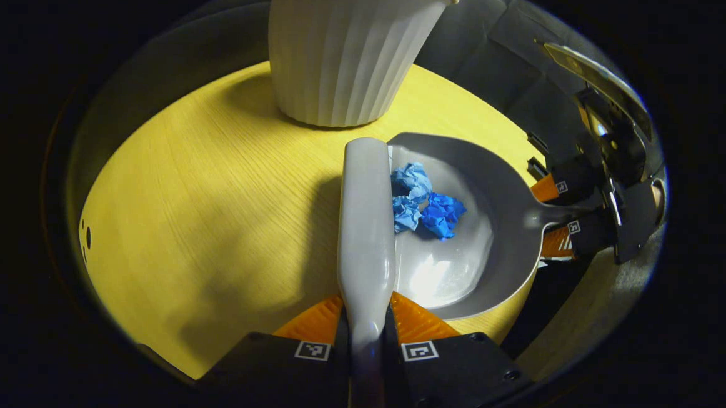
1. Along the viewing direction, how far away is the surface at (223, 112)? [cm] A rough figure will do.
22 centimeters.
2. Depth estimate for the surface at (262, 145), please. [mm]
212 millimeters.
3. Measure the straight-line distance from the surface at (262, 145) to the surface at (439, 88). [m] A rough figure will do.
0.41 meters.
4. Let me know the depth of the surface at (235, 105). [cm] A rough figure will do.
23 centimeters.
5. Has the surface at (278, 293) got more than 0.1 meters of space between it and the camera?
Yes.
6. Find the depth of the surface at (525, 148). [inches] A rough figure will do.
13 inches.
